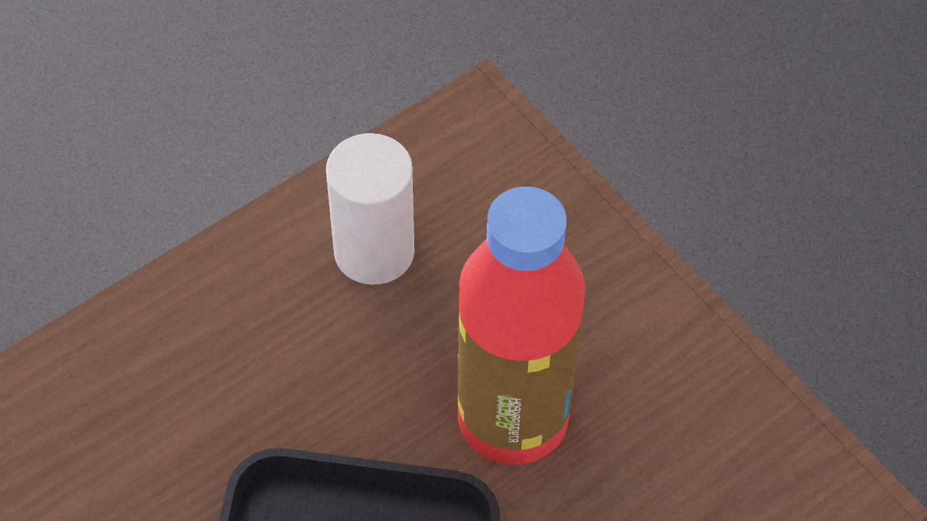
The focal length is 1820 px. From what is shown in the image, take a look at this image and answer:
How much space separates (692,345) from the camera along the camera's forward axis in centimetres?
84.4

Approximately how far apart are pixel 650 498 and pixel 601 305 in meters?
0.100

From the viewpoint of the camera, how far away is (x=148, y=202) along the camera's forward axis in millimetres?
1775

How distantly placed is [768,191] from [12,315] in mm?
738

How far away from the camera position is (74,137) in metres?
1.816

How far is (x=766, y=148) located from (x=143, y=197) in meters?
0.619

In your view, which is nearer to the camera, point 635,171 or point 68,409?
point 68,409

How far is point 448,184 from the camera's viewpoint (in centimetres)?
89.1

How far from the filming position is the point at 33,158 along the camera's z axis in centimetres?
180.2

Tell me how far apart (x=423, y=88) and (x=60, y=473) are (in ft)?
3.570

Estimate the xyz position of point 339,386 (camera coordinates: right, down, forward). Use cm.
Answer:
(-5.7, 5.8, 83.1)

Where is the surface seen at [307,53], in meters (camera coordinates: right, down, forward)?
(-0.161, -0.213, 1.874)

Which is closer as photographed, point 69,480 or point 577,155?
point 69,480

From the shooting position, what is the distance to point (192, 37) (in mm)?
1885

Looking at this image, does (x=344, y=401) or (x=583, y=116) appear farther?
(x=583, y=116)

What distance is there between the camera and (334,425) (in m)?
0.821

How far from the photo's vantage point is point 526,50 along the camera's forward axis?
74.00 inches
